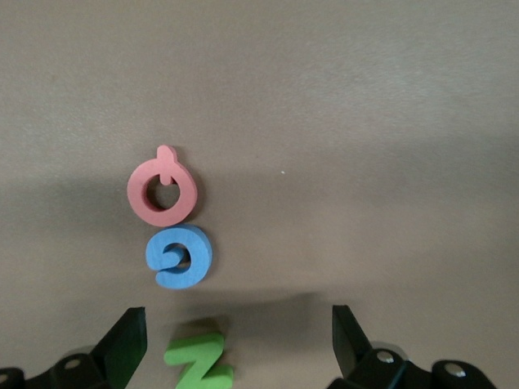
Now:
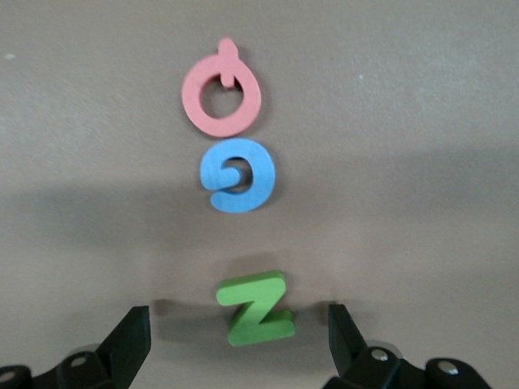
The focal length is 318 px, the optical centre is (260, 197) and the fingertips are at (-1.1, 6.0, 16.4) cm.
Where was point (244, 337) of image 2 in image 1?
out of view
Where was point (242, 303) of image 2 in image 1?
[185, 363]
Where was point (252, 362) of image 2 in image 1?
out of view
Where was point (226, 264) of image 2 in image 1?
[173, 328]
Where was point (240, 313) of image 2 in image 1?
[185, 371]
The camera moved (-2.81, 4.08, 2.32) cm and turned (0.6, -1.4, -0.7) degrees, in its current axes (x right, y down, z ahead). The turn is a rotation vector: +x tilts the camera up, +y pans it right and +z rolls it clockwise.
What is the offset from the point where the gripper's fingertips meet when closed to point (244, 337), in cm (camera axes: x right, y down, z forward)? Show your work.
In image 1: out of view, so can't triangulate
Estimated depth ~ 14.4 cm
Right of the camera = (x - centre x) * depth / focal length = (244 - 260) * 14.4 / 318 = -0.7 cm
Down from the camera = (y - centre y) * depth / focal length = (337 - 197) * 14.4 / 318 = 6.3 cm
Offset = (right, down, depth) - fingertips = (-0.7, 6.3, 14.4) - (-1.1, 6.0, 16.4) = (0.4, 0.3, -2.0) cm
Would the fingertips close on that exact spot? yes
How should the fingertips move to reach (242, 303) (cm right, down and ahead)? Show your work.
In image 1: (185, 363)
Lens distortion: small
With the camera's turn undone = (185, 363) rotated by (-0.6, 1.4, 0.7) degrees = (191, 365)
Disparity in y = 365 - 303 = 62 px
Pixels from centre = 365 - 197 = 168 px
Depth = (focal length * move down - pixels from centre * move ahead) / disparity = (318 * 4.08 - 168 * 2.32) / 62 = (1297.44 - 389.76) / 62 = 907.68 / 62 = 14.6 cm
Right of the camera = (x - centre x) * depth / focal length = (242 - 260) * 14.6 / 318 = -0.8 cm
Down from the camera = (y - centre y) * depth / focal length = (303 - 197) * 14.6 / 318 = 4.9 cm
Offset = (right, down, depth) - fingertips = (-0.8, 4.9, 14.6) - (-1.1, 6.0, 16.4) = (0.3, -1.1, -1.8) cm
Would the fingertips close on that exact spot? maybe
